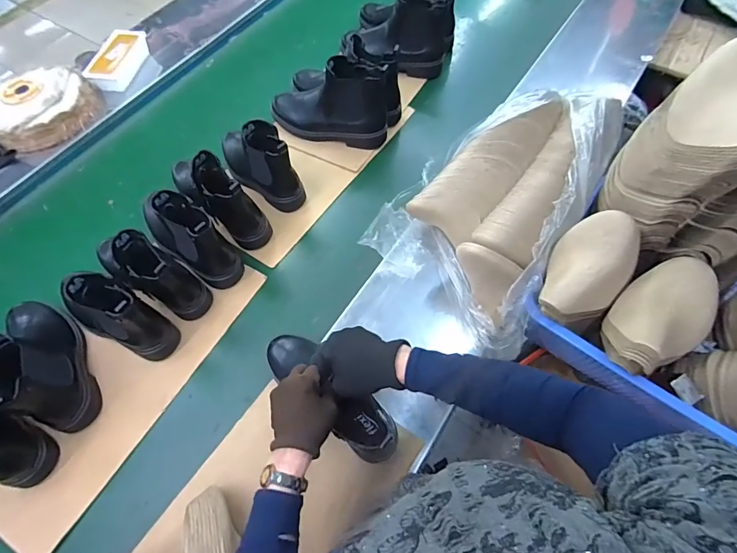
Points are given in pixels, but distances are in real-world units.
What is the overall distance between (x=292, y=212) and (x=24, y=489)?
60.8 centimetres

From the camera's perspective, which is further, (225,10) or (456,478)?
(225,10)

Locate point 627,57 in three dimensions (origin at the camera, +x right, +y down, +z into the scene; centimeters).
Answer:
(64.2, -54.4, 101.2)

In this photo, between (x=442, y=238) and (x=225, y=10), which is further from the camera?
(x=225, y=10)

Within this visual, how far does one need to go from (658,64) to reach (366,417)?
45.98 inches

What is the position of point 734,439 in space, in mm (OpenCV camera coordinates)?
(472, 210, 525)

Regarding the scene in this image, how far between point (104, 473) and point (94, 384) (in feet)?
0.452

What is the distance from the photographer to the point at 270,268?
780mm

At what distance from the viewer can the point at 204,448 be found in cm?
61.6

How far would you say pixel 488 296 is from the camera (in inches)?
24.57

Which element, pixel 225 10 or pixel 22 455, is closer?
pixel 22 455

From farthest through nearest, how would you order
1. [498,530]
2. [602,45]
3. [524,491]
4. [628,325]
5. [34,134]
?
[602,45] > [34,134] > [628,325] > [524,491] > [498,530]

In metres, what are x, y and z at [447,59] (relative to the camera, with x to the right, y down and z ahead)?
(0.206, -0.568, 1.066)

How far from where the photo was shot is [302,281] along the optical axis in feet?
2.529

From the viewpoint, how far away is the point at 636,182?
1.841ft

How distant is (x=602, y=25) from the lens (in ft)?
4.374

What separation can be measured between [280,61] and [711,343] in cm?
111.3

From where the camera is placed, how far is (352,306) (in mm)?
716

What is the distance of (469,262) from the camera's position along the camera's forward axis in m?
0.616

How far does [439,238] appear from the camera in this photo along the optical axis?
0.750 m

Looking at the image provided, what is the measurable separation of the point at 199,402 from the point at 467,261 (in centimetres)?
48.1

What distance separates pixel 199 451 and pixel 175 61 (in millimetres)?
985

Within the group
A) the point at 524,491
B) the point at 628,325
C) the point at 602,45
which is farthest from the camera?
the point at 602,45
